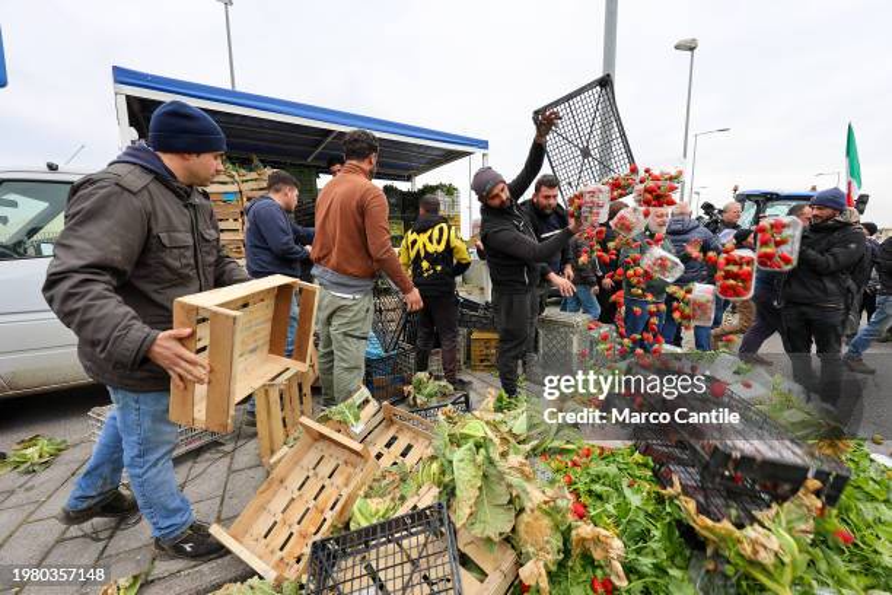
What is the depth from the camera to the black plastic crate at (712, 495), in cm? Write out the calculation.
Opposite edges: (656, 463), (761, 510)
Physical size across the view ≈ 35.7 cm
Size in pixels = √((761 − 656)² + (510 − 463)²) = 115 px
Focal length ≈ 410 px
Distance = focal length × physical size / size in pixels = 410 × 35.7 / 115 = 127.3 cm
